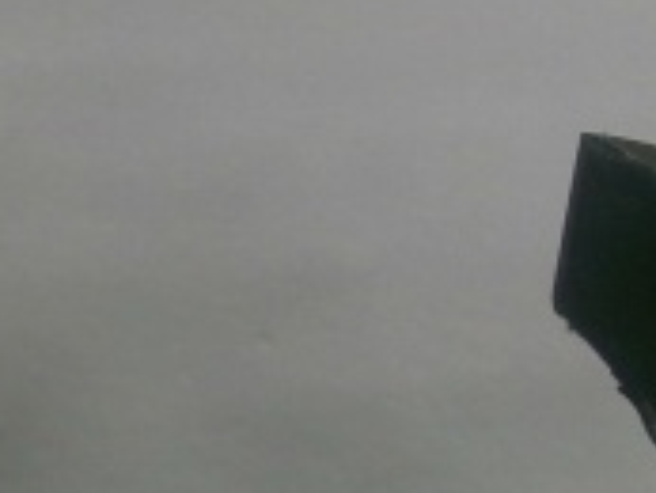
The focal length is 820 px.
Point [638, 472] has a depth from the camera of 13.9 cm.
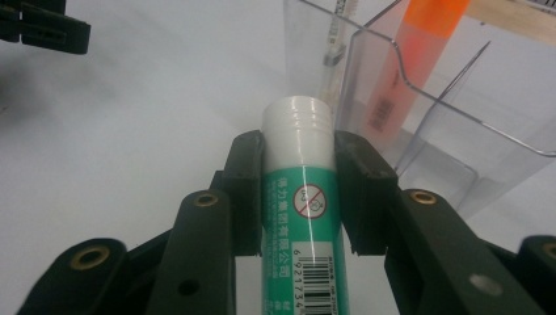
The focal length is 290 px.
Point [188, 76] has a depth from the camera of 25.0 cm.
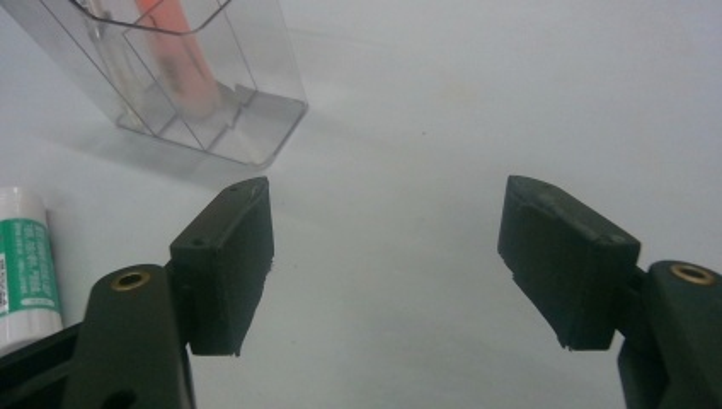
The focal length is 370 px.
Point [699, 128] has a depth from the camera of 20.2 cm.
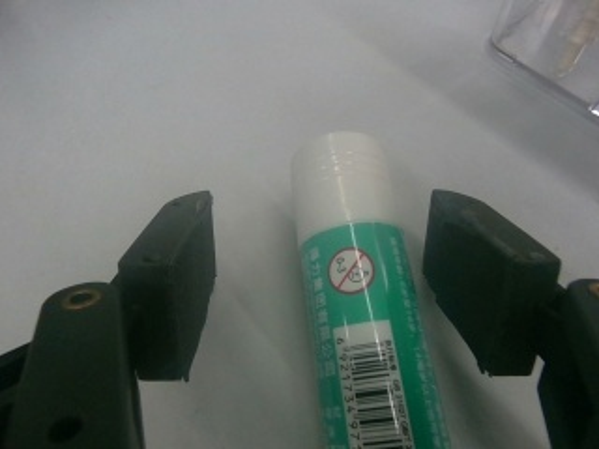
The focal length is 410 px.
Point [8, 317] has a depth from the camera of 11.2 cm.
